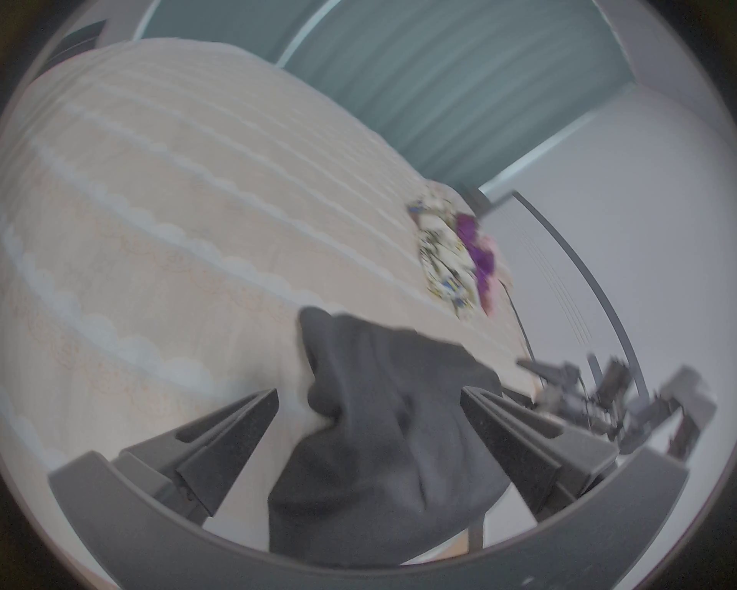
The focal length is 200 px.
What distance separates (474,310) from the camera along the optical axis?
0.354 m

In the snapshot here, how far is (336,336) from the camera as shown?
0.137m

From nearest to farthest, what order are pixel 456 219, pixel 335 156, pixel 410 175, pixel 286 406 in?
1. pixel 286 406
2. pixel 335 156
3. pixel 456 219
4. pixel 410 175

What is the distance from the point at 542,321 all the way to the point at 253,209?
3.671 ft

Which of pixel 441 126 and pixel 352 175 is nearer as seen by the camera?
pixel 352 175

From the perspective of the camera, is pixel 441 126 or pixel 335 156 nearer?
pixel 335 156

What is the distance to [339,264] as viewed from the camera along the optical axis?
0.197 meters

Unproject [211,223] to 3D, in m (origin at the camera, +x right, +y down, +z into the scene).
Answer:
(-0.118, -0.054, 0.121)

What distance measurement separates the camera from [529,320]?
0.805 meters

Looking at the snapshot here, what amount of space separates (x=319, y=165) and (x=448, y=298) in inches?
12.00

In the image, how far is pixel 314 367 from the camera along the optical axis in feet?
0.420

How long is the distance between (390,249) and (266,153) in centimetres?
21.5

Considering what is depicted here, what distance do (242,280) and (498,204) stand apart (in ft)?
5.263

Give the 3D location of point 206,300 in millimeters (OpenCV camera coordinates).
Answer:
(-97, 3, 99)

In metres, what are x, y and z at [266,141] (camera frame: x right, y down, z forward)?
(-0.140, -0.212, 0.214)

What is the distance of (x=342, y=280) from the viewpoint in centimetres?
19.0

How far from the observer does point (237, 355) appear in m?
0.099

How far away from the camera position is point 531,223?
95.7cm

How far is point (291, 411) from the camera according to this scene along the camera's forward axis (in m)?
0.105

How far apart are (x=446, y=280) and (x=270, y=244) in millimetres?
288

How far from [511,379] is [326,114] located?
0.946 meters

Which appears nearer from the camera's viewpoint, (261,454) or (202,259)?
(261,454)

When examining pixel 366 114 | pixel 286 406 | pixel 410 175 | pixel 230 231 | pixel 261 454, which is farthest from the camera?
pixel 366 114
